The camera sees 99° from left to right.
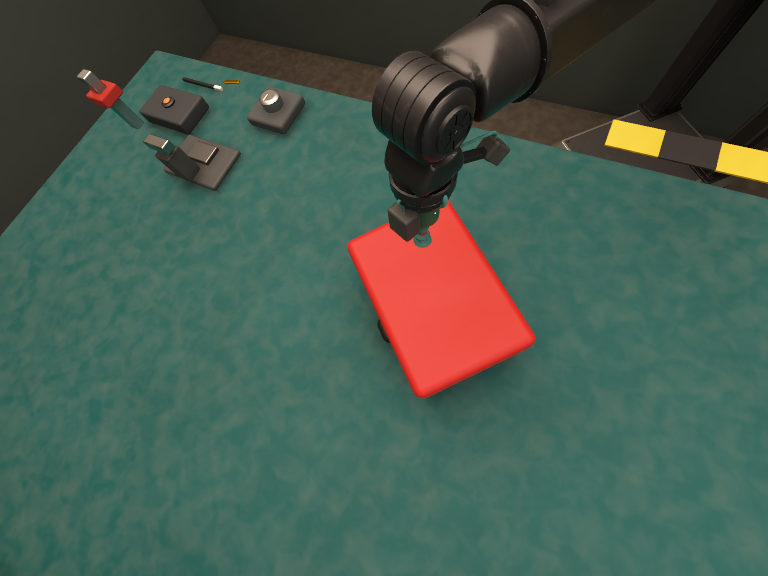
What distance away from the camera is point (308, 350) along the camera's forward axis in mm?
734

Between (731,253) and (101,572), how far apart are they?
1417 mm

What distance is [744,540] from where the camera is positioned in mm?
526

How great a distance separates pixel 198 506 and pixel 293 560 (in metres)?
0.22

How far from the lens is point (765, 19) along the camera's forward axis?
3.862 feet

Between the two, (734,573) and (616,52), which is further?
(616,52)

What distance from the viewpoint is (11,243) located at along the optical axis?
0.97 meters

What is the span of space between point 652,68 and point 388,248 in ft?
5.61

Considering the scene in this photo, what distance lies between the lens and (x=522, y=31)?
0.25m

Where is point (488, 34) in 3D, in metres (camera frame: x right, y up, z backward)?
(0.080, 0.193, -0.250)

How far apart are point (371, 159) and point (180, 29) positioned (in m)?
2.31

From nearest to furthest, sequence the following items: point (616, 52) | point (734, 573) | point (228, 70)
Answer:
point (734, 573)
point (228, 70)
point (616, 52)

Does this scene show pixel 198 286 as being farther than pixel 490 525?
Yes

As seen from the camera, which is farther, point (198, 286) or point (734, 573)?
point (198, 286)

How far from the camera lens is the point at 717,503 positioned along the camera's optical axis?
1.792 ft

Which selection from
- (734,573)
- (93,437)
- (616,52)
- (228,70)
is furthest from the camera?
(616,52)

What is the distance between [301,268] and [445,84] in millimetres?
631

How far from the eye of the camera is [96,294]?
0.87m

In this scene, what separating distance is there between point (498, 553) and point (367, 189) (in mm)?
805

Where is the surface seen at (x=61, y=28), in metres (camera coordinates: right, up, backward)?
(-1.656, 1.333, -1.686)

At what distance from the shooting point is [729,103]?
4.751 ft

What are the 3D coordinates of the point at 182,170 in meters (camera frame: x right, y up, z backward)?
(-0.544, 0.317, -0.886)

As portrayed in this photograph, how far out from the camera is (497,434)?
626 millimetres
